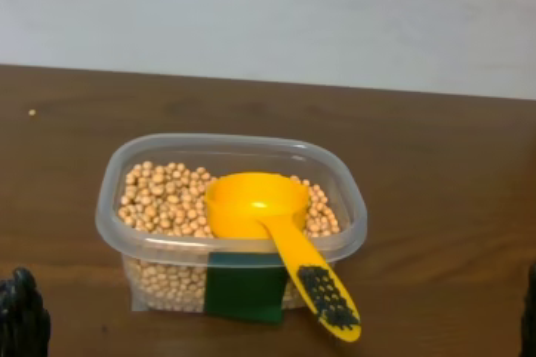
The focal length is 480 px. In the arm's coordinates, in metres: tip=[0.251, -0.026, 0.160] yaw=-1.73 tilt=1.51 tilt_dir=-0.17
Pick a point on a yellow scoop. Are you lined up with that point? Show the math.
Yellow scoop: pixel (256, 202)
Spot straight below the gripper: below the picture
Error right in the picture ≈ 0.000 m
Error up in the picture ≈ 0.185 m
Picture right, in the arm's axes = (cos(yaw), sin(yaw)) = (cos(-1.73), sin(-1.73)) = (-0.159, -0.987)
Picture up, in the arm's axes = (-sin(yaw), cos(yaw)) = (0.987, -0.159)
Move = error right * picture right + error up * picture up = 0.000 * (-0.159, -0.987) + 0.185 * (0.987, -0.159) = (0.183, -0.029) m
Goal = tip + move = (0.251, -0.026) + (0.183, -0.029) = (0.434, -0.055) m
Length of the move = sqrt(0.183^2 + (-0.029)^2) = 0.185 m
Lined up (within 0.02 m)? 0.185 >= 0.02, so no
